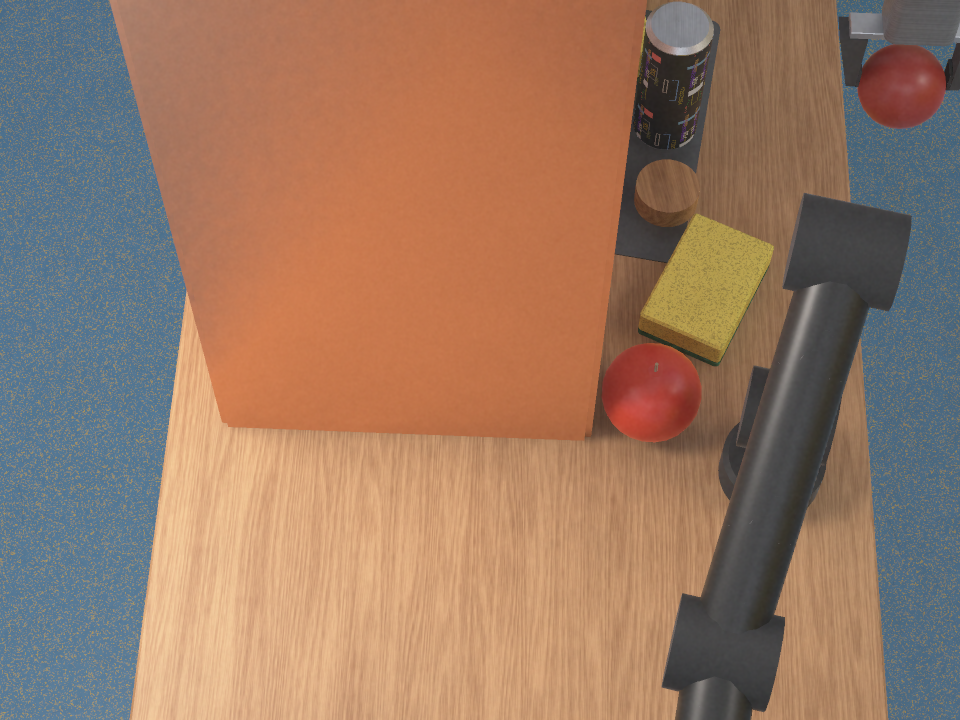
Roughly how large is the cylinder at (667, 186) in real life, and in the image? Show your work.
True span ≈ 5.7 cm
Edges: (662, 226), (671, 160)
Apparent span = √((671 - 662)² + (226 - 160)²) = 67 px
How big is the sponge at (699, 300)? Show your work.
True span ≈ 11.1 cm
Edges: (675, 348), (735, 229)
Apparent span = √((735 - 675)² + (348 - 229)²) = 133 px
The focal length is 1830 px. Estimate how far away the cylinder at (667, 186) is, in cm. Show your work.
Depth = focal length × true span / apparent span = 1830 × 5.7 / 67 = 155.7 cm
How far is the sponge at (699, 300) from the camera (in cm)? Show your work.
Depth = focal length × true span / apparent span = 1830 × 11.1 / 133 = 152.7 cm
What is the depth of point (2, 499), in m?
2.115
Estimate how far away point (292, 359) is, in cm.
129.7
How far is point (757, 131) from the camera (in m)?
1.533
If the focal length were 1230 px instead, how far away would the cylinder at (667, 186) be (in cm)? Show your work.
Depth = focal length × true span / apparent span = 1230 × 5.7 / 67 = 104.6 cm
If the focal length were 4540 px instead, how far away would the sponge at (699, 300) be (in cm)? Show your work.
Depth = focal length × true span / apparent span = 4540 × 11.1 / 133 = 378.9 cm
